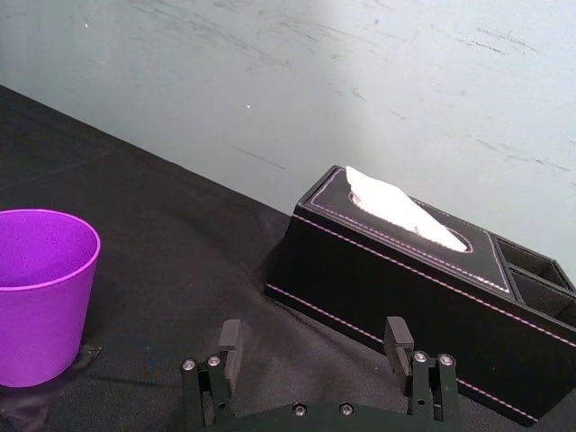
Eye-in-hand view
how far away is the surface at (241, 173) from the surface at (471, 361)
roughly 567 mm
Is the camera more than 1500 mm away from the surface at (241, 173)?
no
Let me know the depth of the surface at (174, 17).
roughly 667 mm
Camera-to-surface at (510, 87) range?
roughly 531 mm
